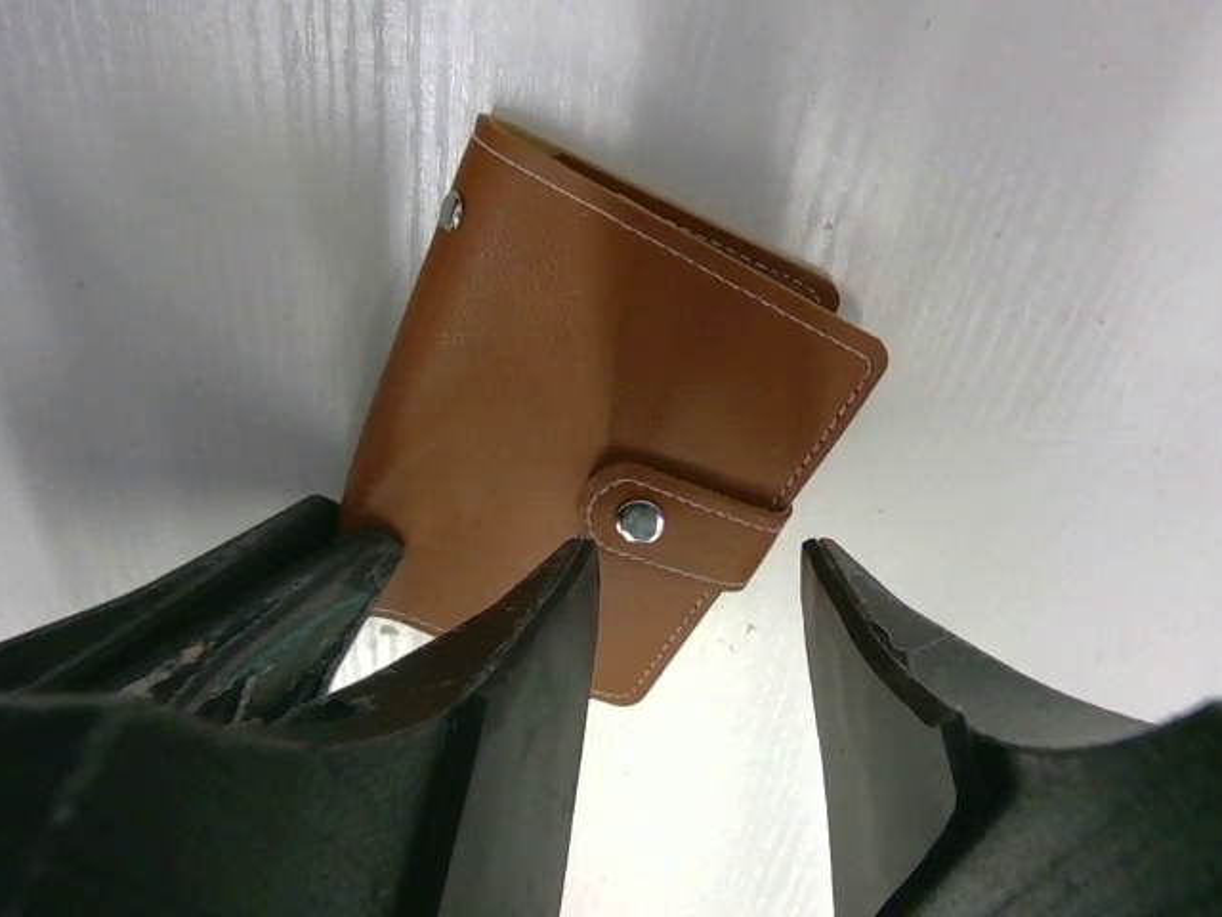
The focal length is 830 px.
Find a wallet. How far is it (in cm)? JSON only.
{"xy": [629, 381], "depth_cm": 14.9}
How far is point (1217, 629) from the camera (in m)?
0.212
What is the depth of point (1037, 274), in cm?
16.0
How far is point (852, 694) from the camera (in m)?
0.092
